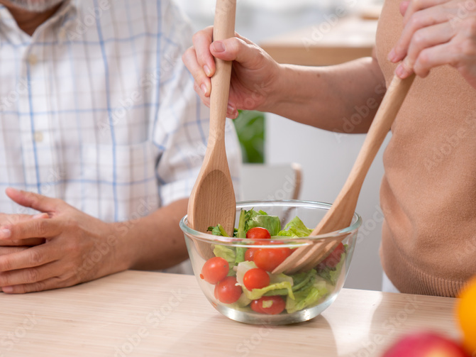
the wooden serving utensil at (351, 184) to the clear glass bowl at (303, 282) dist:
121 mm.
Distance (pixel (439, 91), pixel (399, 173)):
124 mm.
depth of pixel (409, 198):
1200 mm.
pixel (399, 173)/the clear glass bowl at (303, 282) farther from lens:
Pixel (399, 173).
the wooden serving utensil at (351, 184) depth (from camera):
986 mm.
depth reading for pixel (471, 101):
1139 mm.
